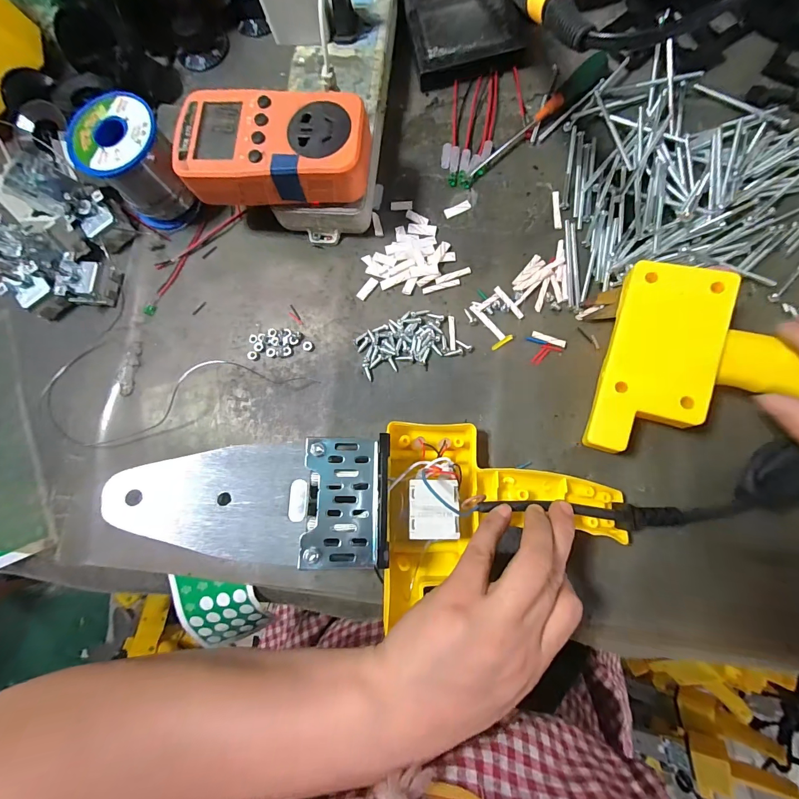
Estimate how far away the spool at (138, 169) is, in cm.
28.8
